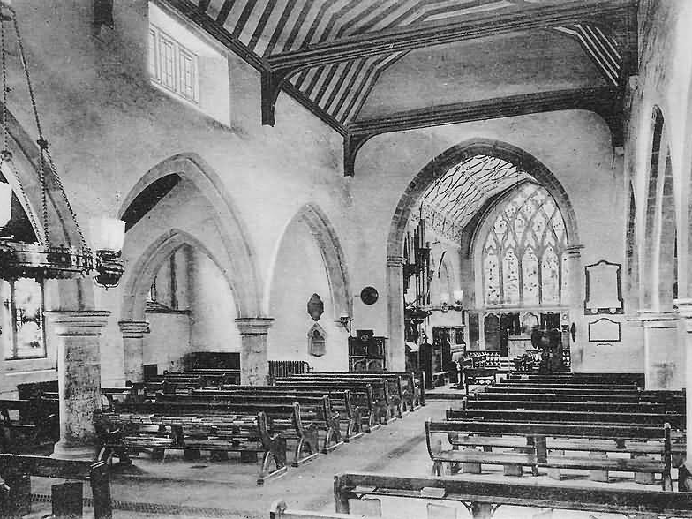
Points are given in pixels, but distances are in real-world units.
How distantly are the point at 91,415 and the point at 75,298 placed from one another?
1336 millimetres

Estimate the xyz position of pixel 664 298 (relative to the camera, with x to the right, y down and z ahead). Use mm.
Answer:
(4510, 557, 9356)

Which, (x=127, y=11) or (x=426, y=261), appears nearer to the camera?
(x=127, y=11)

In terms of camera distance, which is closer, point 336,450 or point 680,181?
point 680,181

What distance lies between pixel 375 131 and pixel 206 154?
6.04 m

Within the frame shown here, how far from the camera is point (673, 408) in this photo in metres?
7.25

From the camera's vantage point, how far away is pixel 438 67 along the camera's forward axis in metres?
15.2

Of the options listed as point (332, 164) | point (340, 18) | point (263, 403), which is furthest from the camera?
point (332, 164)

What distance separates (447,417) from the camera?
7.03 meters

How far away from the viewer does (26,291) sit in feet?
43.1

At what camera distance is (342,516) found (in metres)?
3.23

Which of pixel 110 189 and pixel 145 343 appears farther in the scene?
pixel 145 343

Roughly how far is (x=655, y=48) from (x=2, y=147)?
23.7 feet

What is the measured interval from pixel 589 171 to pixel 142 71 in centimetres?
965

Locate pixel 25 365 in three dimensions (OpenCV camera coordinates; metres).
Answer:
(-6.03, 2.00, 12.77)

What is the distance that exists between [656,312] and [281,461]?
19.1ft

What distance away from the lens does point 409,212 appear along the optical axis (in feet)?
53.2

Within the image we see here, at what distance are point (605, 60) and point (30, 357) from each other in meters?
12.5

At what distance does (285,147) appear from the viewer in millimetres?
13204

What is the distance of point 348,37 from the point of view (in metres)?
11.4

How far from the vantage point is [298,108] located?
13.8 m

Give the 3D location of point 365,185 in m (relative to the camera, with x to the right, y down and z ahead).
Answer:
(0.49, -1.80, 16.34)

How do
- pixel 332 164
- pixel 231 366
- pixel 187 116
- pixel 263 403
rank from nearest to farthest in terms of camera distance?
pixel 263 403 < pixel 187 116 < pixel 332 164 < pixel 231 366
